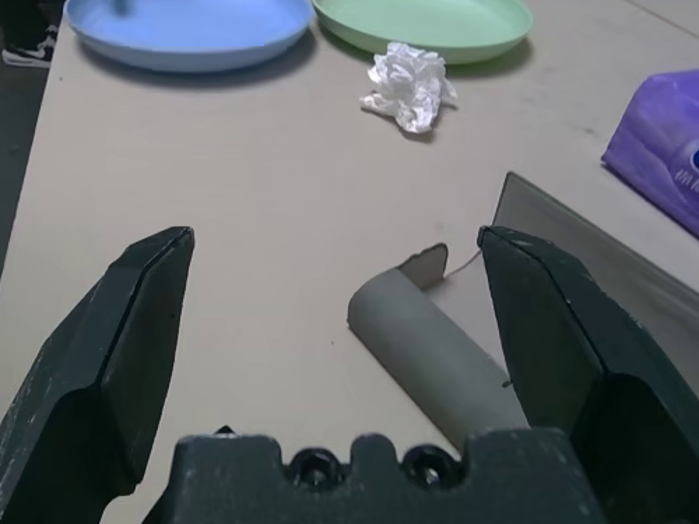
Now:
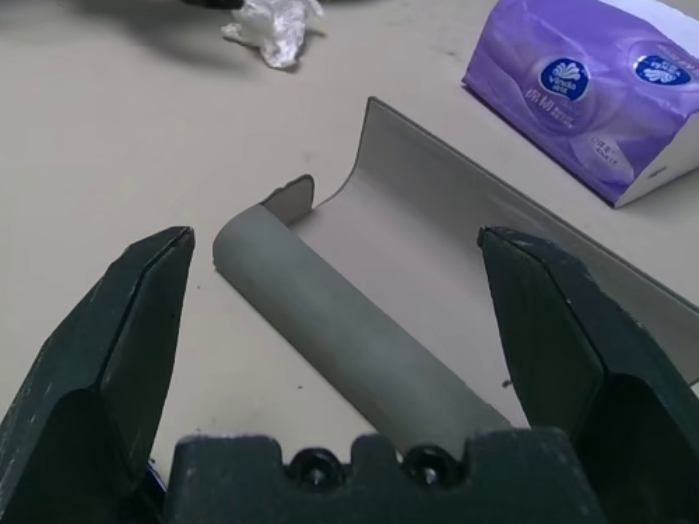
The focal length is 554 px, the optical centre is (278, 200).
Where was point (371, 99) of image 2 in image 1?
[509, 174]
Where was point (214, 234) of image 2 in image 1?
[350, 294]
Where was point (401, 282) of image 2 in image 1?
hidden
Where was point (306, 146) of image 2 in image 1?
[439, 215]
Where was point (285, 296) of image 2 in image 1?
[420, 358]
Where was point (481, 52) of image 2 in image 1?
[624, 131]
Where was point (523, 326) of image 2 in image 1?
on the gripper
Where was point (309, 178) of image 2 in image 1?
[443, 246]
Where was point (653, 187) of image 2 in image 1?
out of view
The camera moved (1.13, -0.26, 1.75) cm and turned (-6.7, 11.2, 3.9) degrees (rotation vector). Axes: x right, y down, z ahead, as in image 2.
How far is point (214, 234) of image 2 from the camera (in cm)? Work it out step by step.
In image 1: (350, 294)
Lens distortion: small
With the camera's turn undone = (350, 294) rotated by (6.7, -11.2, -3.9) degrees = (245, 226)
Disparity in x = 245 - 214 = 31 px
Pixels from centre = 245 - 278 = -33 px
Depth = (focal length * move right - pixels from centre * move ahead) / disparity = (554 * 1.13 - (-33) * 1.75) / 31 = (626.02 - (-57.75)) / 31 = 683.77 / 31 = 22.1 cm
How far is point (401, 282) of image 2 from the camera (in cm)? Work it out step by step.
In image 1: hidden, so can't triangulate
Estimated depth: about 22.3 cm
